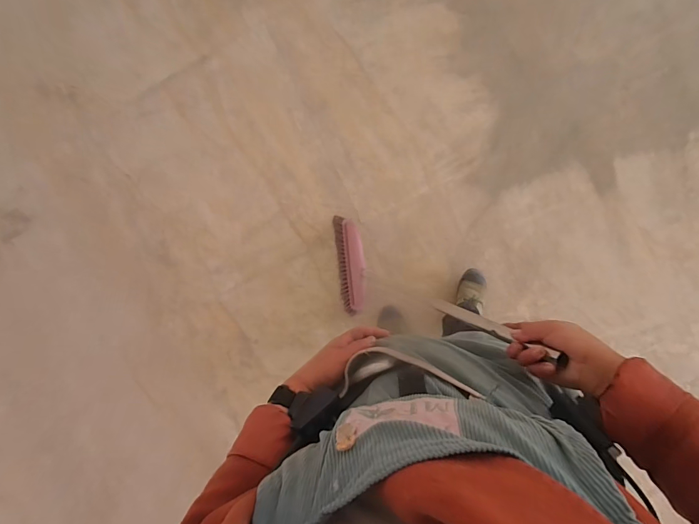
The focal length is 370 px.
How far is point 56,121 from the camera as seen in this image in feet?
4.611

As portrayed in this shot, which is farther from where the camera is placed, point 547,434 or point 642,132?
point 642,132

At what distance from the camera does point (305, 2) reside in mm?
1255

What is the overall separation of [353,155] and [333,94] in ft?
0.713

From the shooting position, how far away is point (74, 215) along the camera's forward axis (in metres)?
1.363

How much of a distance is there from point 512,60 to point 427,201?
531mm

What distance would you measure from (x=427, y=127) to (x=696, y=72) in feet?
2.696

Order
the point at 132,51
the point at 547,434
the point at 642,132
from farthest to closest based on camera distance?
the point at 132,51
the point at 642,132
the point at 547,434

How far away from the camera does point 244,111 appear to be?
1297 mm

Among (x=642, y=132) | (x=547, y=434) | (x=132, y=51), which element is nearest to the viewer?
(x=547, y=434)

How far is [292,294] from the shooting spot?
4.322 ft

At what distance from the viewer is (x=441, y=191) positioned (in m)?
1.231

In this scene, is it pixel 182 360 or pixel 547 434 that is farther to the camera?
pixel 182 360

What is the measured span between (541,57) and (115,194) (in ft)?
5.070

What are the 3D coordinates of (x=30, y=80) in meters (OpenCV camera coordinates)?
(-1.200, -0.681, 1.384)

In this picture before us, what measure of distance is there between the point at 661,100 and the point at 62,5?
2082 millimetres

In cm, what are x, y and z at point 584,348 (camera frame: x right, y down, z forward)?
(27.4, 10.1, 43.0)

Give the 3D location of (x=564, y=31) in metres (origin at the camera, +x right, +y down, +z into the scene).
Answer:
(0.683, -0.733, 1.171)

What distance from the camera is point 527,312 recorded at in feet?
4.026

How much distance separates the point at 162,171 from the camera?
1.336 metres

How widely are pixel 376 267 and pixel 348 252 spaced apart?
0.137 meters

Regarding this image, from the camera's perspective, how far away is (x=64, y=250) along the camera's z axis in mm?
1394

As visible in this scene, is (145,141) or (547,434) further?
(145,141)
